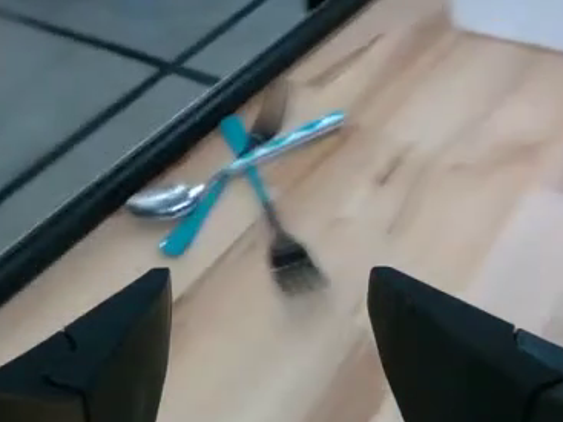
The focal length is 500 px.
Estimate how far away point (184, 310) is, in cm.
30.4
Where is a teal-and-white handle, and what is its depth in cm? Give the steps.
Pixel: (329, 123)
Opposite edges: (228, 167), (344, 116)
Span in the image = √((344 − 228)² + (167 − 116)²) = 127 px
Actual span ≈ 9.9 cm
Distance = focal length × actual span / span in the image = 500 × 9.9 / 127 = 39.0 cm
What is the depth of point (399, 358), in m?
0.092
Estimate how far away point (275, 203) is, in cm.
35.0
